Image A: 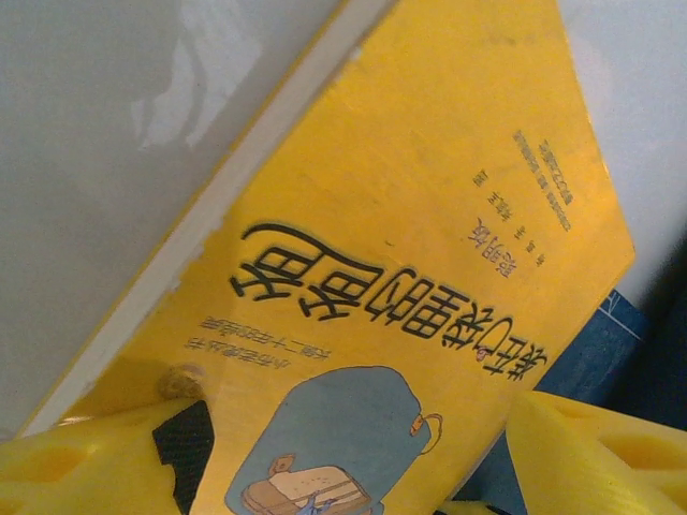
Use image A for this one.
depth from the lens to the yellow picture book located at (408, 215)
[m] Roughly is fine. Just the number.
0.09
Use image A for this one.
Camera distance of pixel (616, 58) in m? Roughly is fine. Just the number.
0.12
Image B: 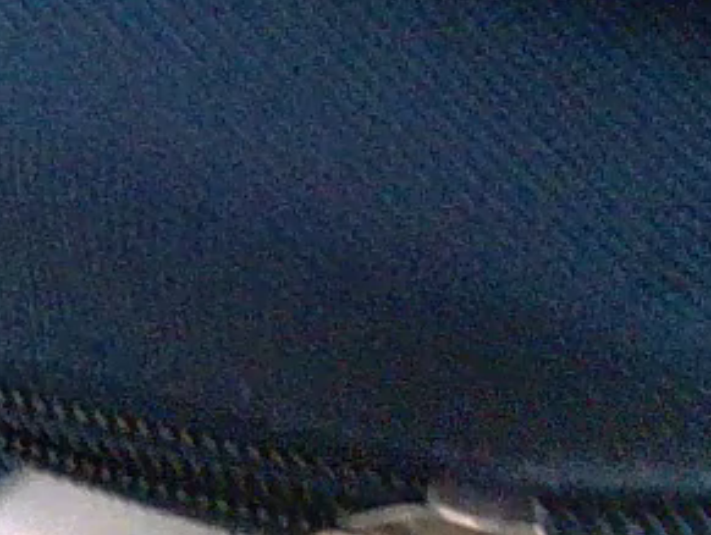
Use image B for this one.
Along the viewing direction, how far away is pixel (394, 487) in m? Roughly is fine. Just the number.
0.08
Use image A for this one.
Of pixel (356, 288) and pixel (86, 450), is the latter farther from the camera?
No
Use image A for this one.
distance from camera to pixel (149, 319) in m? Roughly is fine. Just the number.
0.07
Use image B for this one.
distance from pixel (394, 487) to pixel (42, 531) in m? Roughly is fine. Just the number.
0.04
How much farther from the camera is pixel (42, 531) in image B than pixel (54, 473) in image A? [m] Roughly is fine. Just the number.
0.03
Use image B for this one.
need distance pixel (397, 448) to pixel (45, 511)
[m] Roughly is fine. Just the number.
0.04
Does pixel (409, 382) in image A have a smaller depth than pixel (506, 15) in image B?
No
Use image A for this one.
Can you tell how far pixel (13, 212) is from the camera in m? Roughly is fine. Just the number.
0.07
